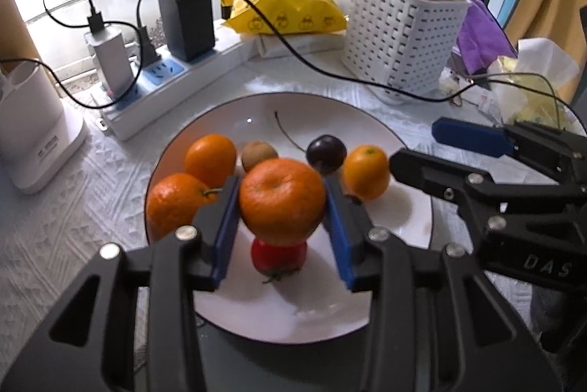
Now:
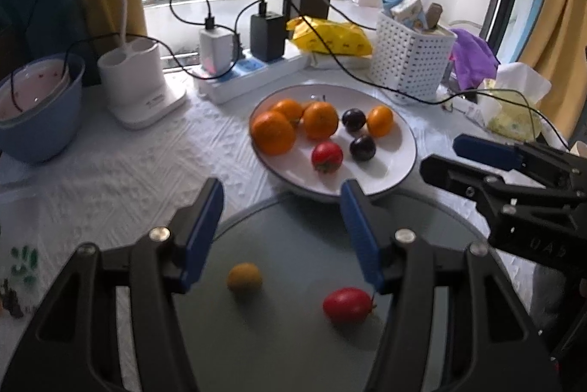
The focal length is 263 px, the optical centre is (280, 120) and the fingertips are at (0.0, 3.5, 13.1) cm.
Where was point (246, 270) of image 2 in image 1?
out of view
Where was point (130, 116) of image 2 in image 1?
[22, 177]
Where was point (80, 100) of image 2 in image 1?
out of view
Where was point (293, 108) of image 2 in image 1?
[217, 154]
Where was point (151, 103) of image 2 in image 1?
[43, 152]
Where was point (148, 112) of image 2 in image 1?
[40, 169]
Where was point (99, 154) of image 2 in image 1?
[0, 236]
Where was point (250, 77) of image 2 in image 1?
[163, 91]
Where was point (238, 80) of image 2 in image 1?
[146, 100]
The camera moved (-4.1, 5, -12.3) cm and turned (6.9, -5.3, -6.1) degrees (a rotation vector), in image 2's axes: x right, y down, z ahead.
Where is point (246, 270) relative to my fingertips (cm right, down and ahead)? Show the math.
Same point in image 1: out of view, so can't triangulate
Depth by eye ≈ 15.4 cm
Right of the camera ≈ -2.2 cm
Down from the camera ≈ 10.1 cm
Offset = (right, down, depth) − fingertips = (-2.2, 10.1, 15.4) − (0.0, 3.5, 13.1) = (-2.2, 6.6, 2.3) cm
Between the fingers? no
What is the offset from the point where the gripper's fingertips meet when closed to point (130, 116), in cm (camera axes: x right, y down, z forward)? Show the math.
Same point in image 1: (22, 177)
Lens distortion: too large to triangulate
Depth by eye ≈ 28.2 cm
Right of the camera ≈ -18.1 cm
Down from the camera ≈ -0.5 cm
Offset = (right, down, depth) − fingertips = (-18.1, -0.5, 28.2) − (0.0, 3.5, 13.1) = (-18.1, -4.0, 15.1) cm
Between the fingers? no
